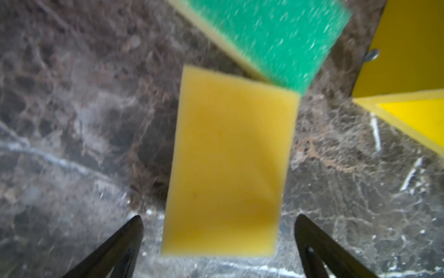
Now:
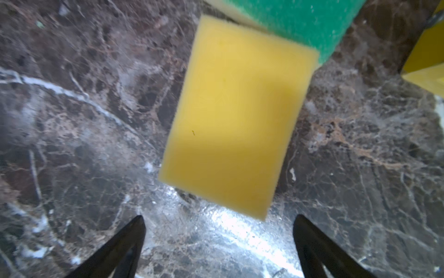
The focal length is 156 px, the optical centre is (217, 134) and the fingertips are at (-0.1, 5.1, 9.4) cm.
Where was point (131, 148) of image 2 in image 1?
[107, 199]
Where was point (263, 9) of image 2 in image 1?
[247, 43]
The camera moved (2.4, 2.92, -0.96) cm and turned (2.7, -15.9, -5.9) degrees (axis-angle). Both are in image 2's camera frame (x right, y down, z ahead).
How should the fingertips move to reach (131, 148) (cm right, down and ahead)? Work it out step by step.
In image 1: (107, 199)
Lens distortion: small
With the camera's turn undone = (107, 199) rotated by (-2.7, 15.9, 5.9) degrees = (156, 190)
Disparity in y = 190 - 148 = 42 px
Pixels from centre = 190 - 134 = 56 px
Depth = (focal length * move down - pixels from centre * move ahead) / disparity = (156 * 2.92 - 56 * (-0.96)) / 42 = (455.52 - (-53.76)) / 42 = 509.28 / 42 = 12.1 cm
Right of the camera = (x - centre x) * depth / focal length = (131 - 217) * 12.1 / 156 = -6.7 cm
Down from the camera = (y - centre y) * depth / focal length = (148 - 134) * 12.1 / 156 = 1.1 cm
Offset = (right, down, depth) - fingertips = (-6.7, 1.1, 12.1) - (-0.1, 5.1, 9.4) = (-6.6, -4.0, 2.7) cm
Is that point where the fingertips would close? no
